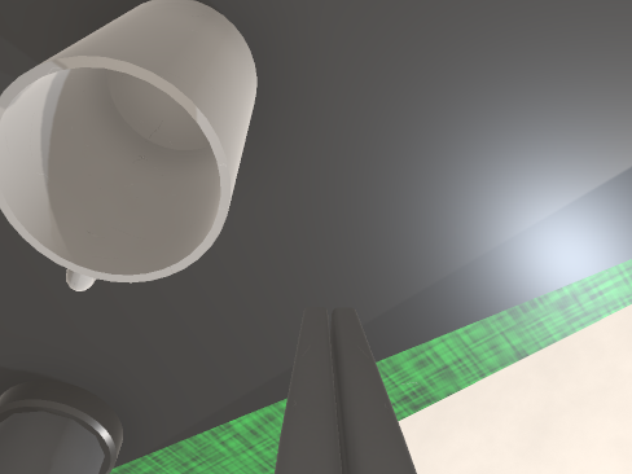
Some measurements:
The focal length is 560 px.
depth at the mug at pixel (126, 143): 0.255 m
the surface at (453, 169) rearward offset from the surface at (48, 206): 0.104 m
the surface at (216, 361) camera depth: 0.352 m
